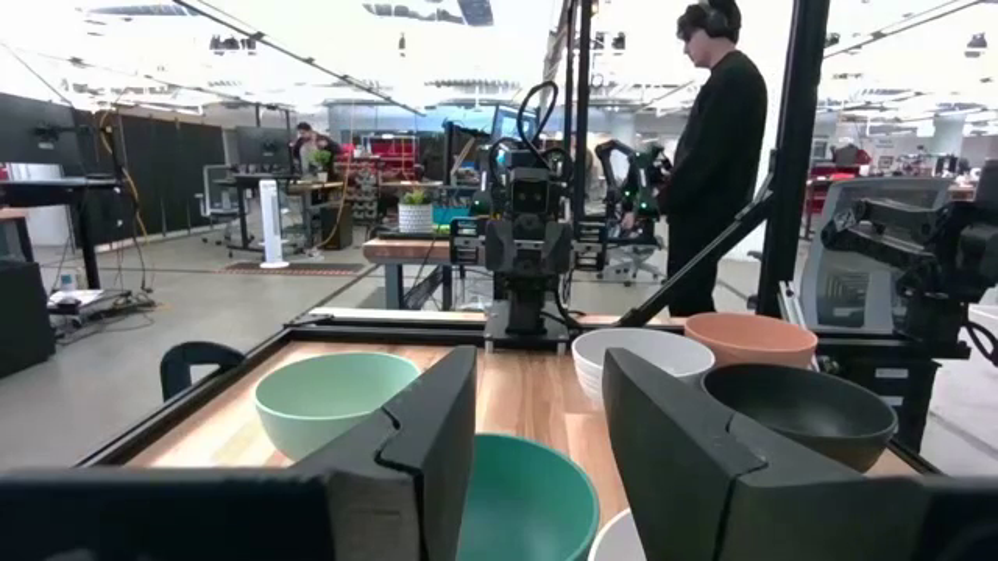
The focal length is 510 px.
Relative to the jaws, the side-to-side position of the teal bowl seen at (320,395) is 194 millimeters to the left.
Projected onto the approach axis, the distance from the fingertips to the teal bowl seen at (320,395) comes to 339 millimeters.
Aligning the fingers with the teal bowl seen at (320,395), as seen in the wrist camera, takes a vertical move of 220 millimeters down.
